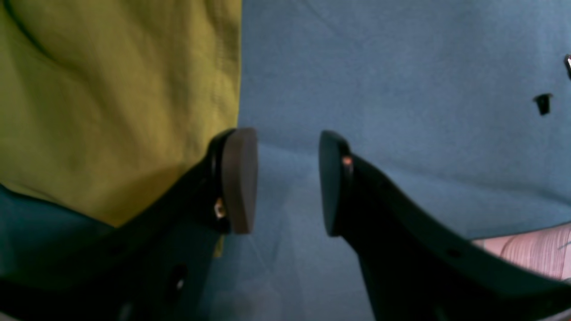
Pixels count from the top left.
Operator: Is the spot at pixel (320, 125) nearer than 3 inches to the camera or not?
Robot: no
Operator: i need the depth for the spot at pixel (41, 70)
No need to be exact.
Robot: 7 inches
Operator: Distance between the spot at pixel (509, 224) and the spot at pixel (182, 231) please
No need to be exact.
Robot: 9 inches
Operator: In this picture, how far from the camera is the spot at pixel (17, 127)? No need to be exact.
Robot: 7 inches
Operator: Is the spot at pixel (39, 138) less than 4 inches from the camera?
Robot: no
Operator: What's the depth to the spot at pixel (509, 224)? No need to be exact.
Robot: 7 inches
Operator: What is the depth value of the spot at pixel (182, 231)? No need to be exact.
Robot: 3 inches
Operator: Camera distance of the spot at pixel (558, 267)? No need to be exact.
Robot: 7 inches
